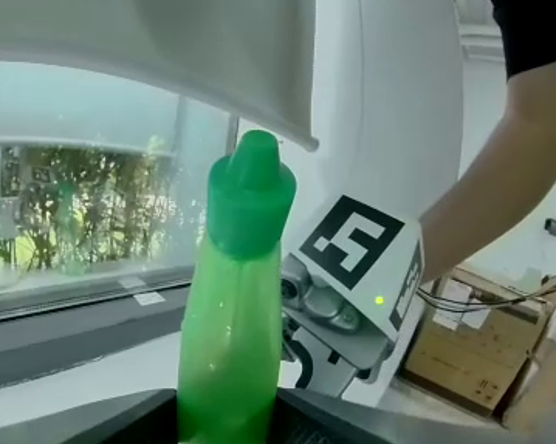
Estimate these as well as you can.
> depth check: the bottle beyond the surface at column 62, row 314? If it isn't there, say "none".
nope
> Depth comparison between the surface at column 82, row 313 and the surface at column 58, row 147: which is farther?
the surface at column 58, row 147
